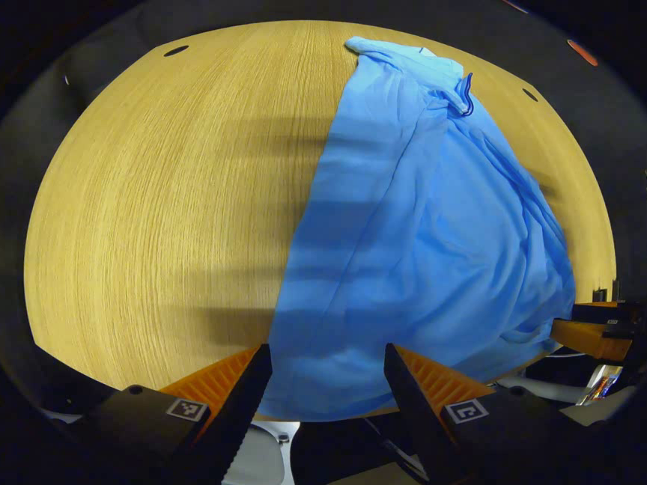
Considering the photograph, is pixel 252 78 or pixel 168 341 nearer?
pixel 168 341

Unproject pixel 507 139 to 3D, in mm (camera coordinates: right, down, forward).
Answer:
(247, -162, 223)

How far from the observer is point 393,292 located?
0.578 ft

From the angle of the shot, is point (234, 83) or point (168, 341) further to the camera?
point (234, 83)

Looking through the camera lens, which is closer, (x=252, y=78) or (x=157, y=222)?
(x=157, y=222)

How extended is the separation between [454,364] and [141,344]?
28.7 centimetres

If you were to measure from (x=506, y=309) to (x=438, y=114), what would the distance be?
0.249m

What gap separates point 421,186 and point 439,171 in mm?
32

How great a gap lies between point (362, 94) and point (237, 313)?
0.911 feet

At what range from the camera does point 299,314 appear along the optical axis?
0.171 m

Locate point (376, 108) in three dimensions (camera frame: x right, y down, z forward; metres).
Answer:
(0.055, -0.162, 0.213)

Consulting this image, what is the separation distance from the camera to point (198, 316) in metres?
0.165

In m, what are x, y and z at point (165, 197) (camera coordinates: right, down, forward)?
(-0.146, -0.049, 0.184)

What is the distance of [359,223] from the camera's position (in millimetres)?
187

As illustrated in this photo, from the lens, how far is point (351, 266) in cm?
18.0

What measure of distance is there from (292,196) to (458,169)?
0.542 feet

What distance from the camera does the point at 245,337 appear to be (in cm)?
16.5

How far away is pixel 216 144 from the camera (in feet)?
0.650

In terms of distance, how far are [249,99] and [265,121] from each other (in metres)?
0.049

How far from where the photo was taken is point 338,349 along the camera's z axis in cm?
16.6

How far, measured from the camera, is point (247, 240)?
0.596 feet
